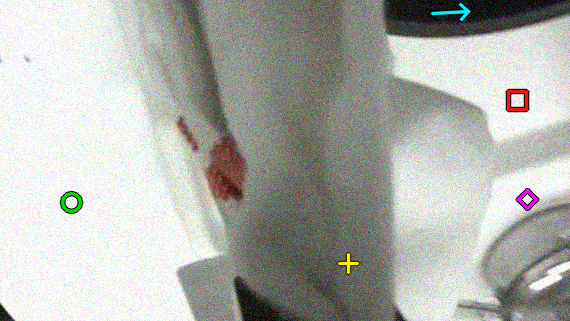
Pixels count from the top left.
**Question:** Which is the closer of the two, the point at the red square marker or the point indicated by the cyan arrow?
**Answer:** the point indicated by the cyan arrow

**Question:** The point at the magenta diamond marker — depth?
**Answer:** roughly 0.499 m

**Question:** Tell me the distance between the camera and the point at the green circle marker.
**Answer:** roughly 0.387 m

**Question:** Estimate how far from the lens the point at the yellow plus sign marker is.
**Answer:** roughly 0.128 m

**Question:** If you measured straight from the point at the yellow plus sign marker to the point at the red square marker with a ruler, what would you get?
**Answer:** roughly 0.331 m

